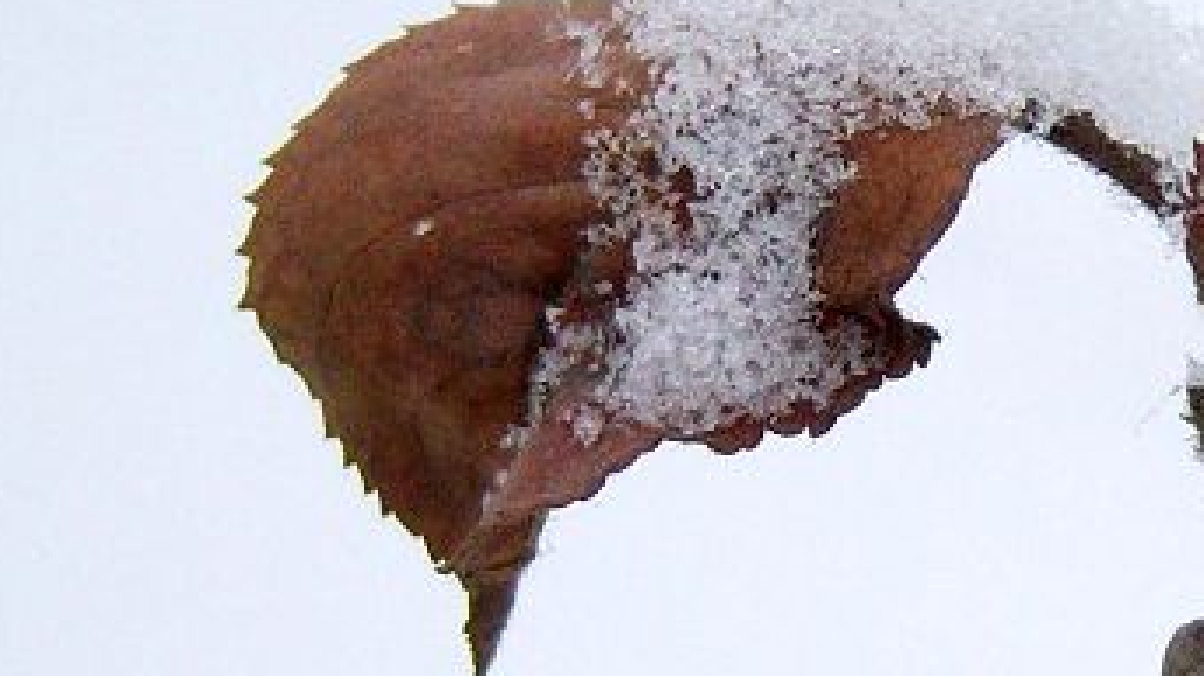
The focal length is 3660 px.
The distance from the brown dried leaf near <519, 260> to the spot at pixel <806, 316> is 12 millimetres.
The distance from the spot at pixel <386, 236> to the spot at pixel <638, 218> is 10 millimetres.
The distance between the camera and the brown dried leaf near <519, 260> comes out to 148 millimetres.
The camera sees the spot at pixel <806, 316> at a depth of 151 millimetres.
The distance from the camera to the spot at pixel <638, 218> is 149 millimetres.
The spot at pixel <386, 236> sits 148 millimetres from the camera.
